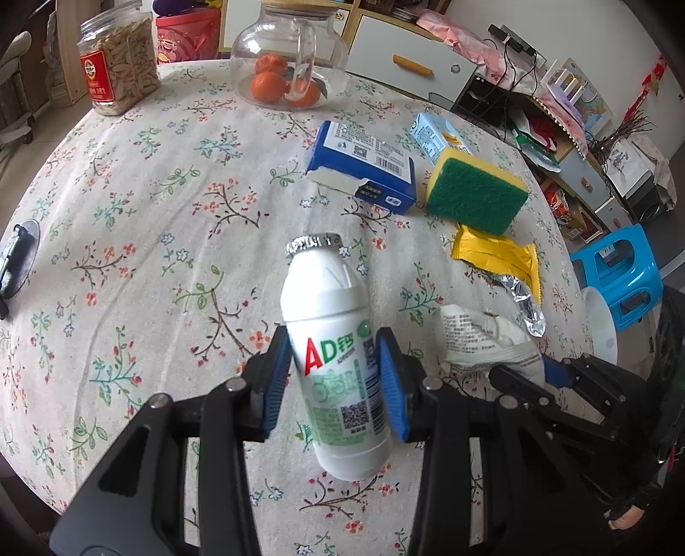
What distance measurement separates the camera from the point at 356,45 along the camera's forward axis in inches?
21.28

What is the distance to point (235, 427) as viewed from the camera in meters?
0.059

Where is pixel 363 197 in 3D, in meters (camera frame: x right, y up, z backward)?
(0.025, 0.058, -0.208)

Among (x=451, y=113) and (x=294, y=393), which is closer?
(x=294, y=393)

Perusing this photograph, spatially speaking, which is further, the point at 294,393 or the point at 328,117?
the point at 328,117

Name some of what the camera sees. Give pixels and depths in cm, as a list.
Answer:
- white AD milk bottle [338, 364]: 9.7 cm

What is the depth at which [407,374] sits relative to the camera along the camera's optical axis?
8.4 centimetres

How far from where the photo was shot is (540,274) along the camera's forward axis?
246mm

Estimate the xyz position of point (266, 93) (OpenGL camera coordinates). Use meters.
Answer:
(-0.068, 0.180, -0.221)

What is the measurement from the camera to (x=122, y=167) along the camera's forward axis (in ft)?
0.551

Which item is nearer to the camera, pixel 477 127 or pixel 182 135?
pixel 182 135

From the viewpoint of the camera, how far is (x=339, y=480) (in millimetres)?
115

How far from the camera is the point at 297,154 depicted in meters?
0.216

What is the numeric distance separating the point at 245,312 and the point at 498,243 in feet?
0.762

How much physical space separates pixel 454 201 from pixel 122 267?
262 millimetres

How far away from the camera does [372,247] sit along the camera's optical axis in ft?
0.640

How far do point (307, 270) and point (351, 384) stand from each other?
0.159ft

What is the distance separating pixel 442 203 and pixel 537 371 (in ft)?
0.517
